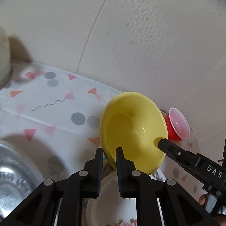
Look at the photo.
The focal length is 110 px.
Q: Let me know the depth of the yellow bowl near (x=133, y=132). Roughly is fine. Answer in a sentence.
A: The camera is separated from the yellow bowl near (x=133, y=132) by 19 cm.
Q: Of the spot at pixel (x=40, y=79) and the floral plate near (x=109, y=205), which lies nearer to the camera? Answer in a sentence.
A: Of the spot at pixel (x=40, y=79) and the floral plate near (x=109, y=205), the shallower in depth is the floral plate near (x=109, y=205).
Q: What is the distance between the camera and the spot at pixel (x=118, y=136)? Roughly is fine. Answer in a sentence.
A: The spot at pixel (x=118, y=136) sits 17 cm from the camera.
Q: Give me the direct distance from the floral plate near (x=109, y=205) to the yellow bowl near (x=133, y=132). Roughly is fine. Answer in a sentence.
A: As the crow flies, the floral plate near (x=109, y=205) to the yellow bowl near (x=133, y=132) is 13 cm.
